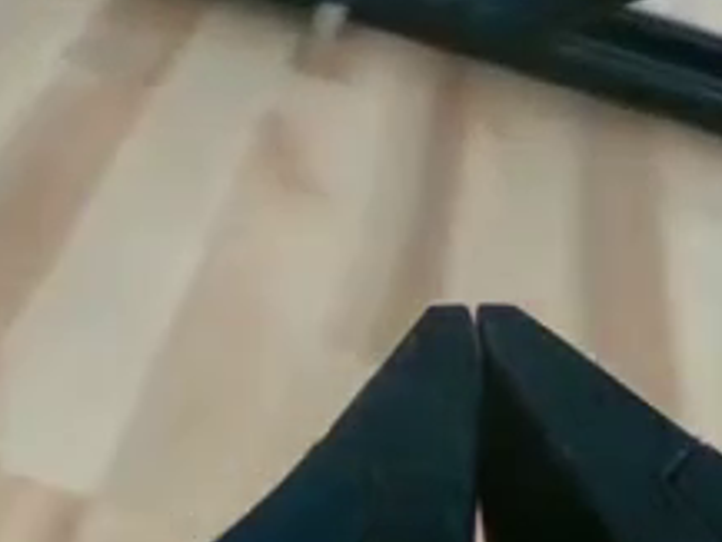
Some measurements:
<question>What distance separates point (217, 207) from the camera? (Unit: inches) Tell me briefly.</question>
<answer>Estimated at 15.7 inches.</answer>
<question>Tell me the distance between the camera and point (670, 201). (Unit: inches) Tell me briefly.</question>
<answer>About 18.7 inches.</answer>
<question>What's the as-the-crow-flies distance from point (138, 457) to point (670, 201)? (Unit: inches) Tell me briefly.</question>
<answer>Best guess: 10.7 inches.</answer>
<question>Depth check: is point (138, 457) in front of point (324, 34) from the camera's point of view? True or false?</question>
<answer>True.</answer>
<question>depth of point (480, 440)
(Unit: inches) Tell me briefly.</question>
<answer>3.2 inches, roughly.</answer>
